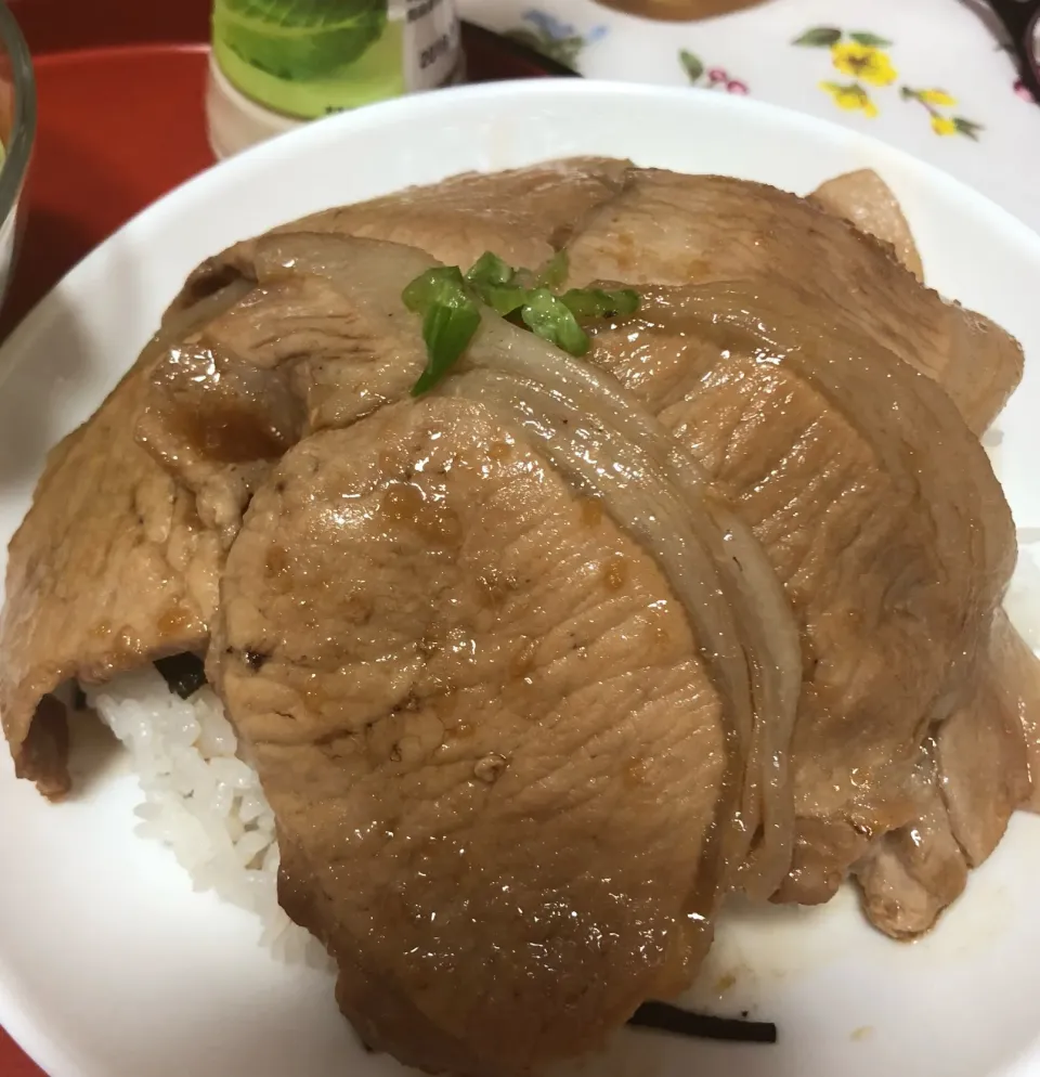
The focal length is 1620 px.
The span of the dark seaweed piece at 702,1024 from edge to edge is 0.2 in.
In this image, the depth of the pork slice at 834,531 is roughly 11.3 in.
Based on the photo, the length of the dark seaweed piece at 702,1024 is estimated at 1.1 in.
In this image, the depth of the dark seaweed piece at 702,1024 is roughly 12.6 in.
